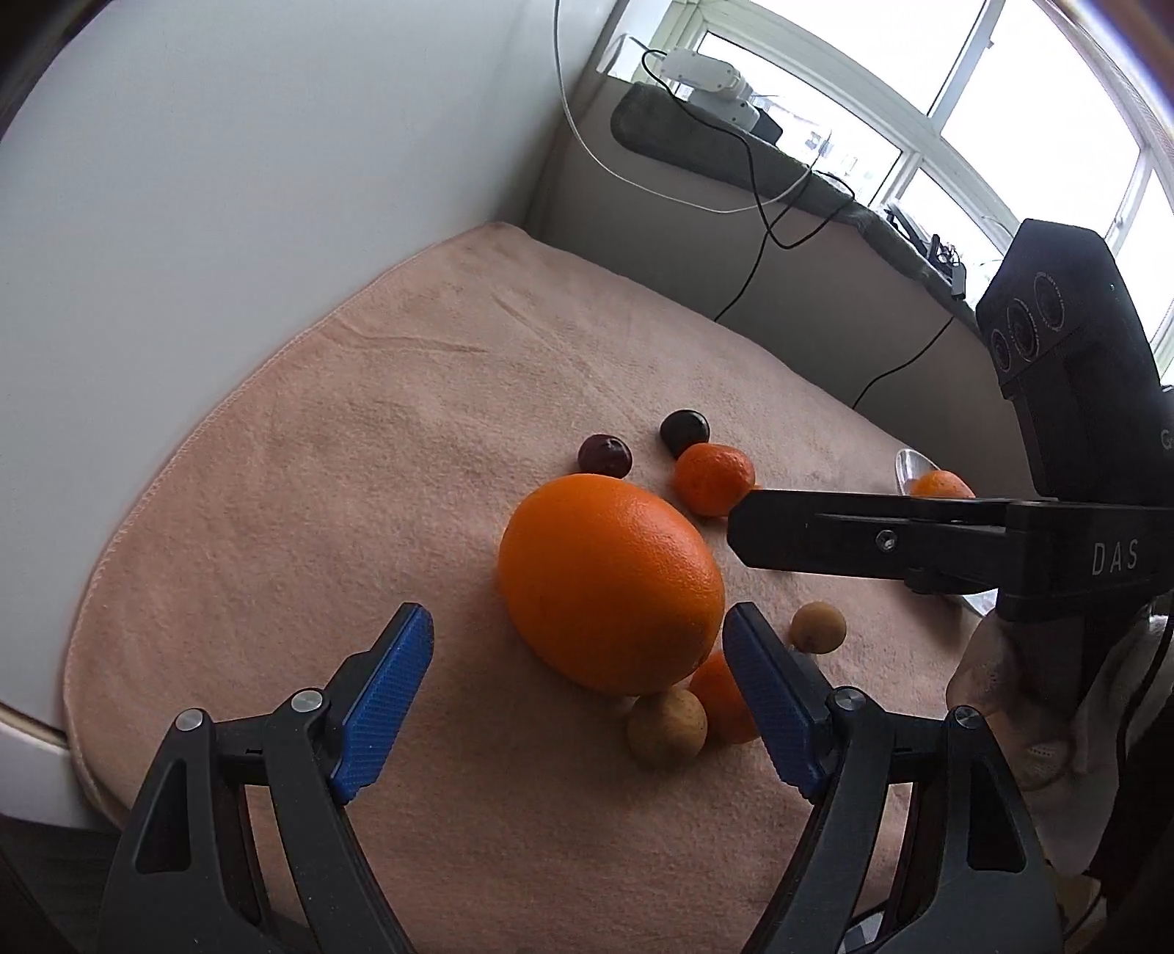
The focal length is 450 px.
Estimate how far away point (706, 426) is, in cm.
23.8
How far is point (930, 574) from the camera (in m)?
0.07
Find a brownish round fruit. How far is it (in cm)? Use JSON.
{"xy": [666, 723], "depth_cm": 12.3}
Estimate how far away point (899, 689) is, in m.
0.19
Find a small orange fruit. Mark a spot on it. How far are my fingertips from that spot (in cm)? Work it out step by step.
Where the fingertips would meet: pixel (577, 605), depth ≈ 13.1 cm
Small orange fruit: pixel (609, 584), depth ≈ 11.4 cm
Ahead = object depth - fingertip depth = 11.4 - 13.1 = -1.7 cm
Right of the fingertips ≈ 0.8 cm
Down from the fingertips ≈ -1.0 cm
Distance = sqrt(ahead^2 + right^2 + down^2) = sqrt((-1.7)^2 + 0.8^2 + (-1.0)^2) = 2.1 cm
